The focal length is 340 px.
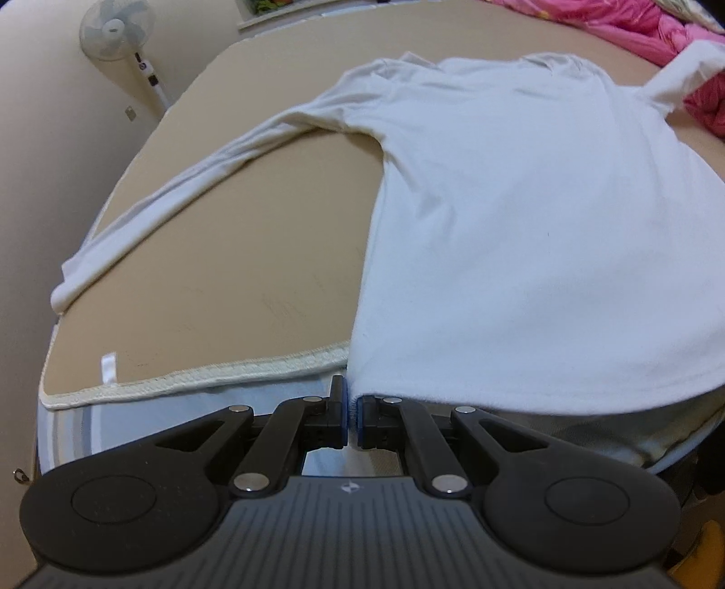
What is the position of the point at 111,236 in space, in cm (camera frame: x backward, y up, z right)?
(-37.8, 8.7, -34.3)

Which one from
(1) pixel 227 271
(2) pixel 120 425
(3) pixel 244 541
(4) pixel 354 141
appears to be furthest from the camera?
(4) pixel 354 141

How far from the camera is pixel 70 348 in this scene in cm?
28.9

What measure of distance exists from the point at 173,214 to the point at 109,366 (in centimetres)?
20.5

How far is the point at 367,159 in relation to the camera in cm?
34.2

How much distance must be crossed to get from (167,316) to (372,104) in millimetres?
350

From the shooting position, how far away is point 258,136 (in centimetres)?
39.0

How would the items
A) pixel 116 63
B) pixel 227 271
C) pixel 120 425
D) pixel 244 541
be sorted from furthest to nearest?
1. pixel 116 63
2. pixel 227 271
3. pixel 120 425
4. pixel 244 541

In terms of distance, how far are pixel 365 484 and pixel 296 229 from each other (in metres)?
0.272

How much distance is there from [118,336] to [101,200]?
1643 mm

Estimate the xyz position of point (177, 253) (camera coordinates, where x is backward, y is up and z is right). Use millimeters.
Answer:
(-328, 49, -193)

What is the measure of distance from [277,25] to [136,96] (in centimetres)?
99.7

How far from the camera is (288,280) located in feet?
0.893

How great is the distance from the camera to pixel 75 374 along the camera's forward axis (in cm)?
26.4

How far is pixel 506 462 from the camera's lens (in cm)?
6.1

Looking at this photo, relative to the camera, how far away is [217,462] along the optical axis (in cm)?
6.4

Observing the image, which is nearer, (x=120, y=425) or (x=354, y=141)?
(x=120, y=425)

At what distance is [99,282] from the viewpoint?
1.115 feet

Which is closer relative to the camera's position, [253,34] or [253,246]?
[253,246]

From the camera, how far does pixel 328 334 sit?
0.769ft

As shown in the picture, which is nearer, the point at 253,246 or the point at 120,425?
the point at 120,425

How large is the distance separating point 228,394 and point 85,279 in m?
0.301

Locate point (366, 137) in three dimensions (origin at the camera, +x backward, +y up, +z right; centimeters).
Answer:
(-36.4, 18.9, 1.5)
